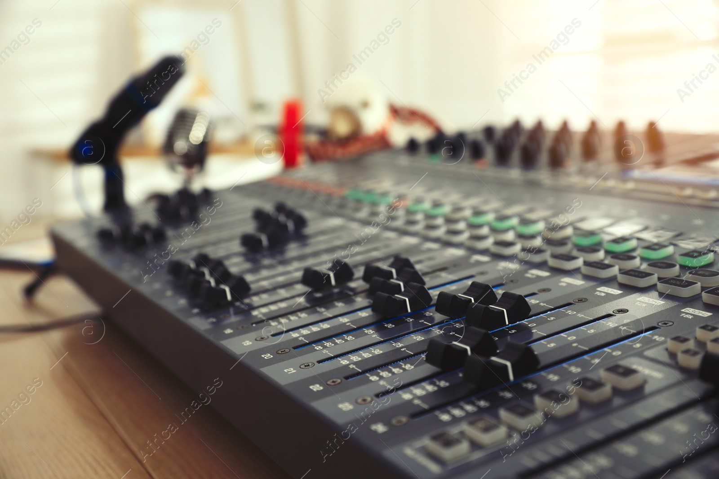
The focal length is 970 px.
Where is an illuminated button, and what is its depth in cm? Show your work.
Pixel: (623, 377)
Edges: (600, 373), (644, 381)
Apparent size = √((644 - 600)² + (381 - 373)²) = 45 px
Real size ≈ 1.3 cm
Distance from the camera = focal length × real size / apparent size = 970 × 1.3 / 45 = 28.0 cm
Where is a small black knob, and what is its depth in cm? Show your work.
Pixel: (459, 349)
Edges: (424, 359), (493, 340)
Apparent size = √((493 - 424)² + (359 - 340)²) = 72 px
Real size ≈ 2.2 cm
Distance from the camera = focal length × real size / apparent size = 970 × 2.2 / 72 = 29.6 cm
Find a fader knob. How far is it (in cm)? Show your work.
Pixel: (501, 366)
Edges: (463, 376), (536, 356)
Apparent size = √((536 - 463)² + (376 - 356)²) = 76 px
Real size ≈ 2.2 cm
Distance from the camera = focal length × real size / apparent size = 970 × 2.2 / 76 = 28.1 cm
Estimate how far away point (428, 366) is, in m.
0.298
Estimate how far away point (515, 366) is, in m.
0.284
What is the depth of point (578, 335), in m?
0.304
